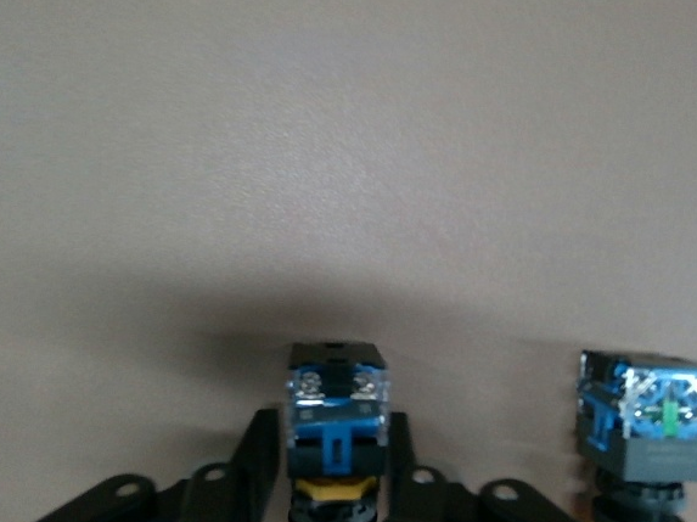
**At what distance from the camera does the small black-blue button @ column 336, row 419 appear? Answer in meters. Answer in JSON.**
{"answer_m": 0.131}

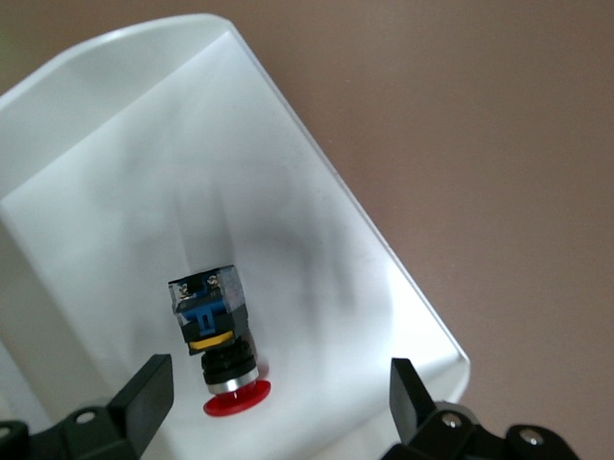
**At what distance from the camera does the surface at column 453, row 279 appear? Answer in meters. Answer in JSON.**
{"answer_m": 0.354}

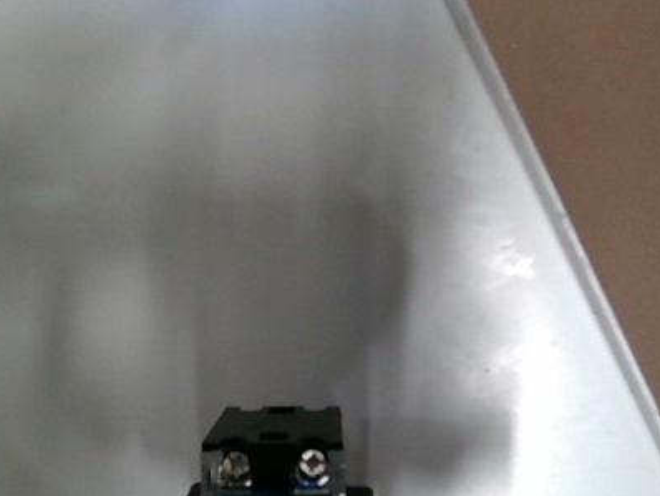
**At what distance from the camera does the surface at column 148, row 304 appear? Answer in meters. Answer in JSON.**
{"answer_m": 0.166}

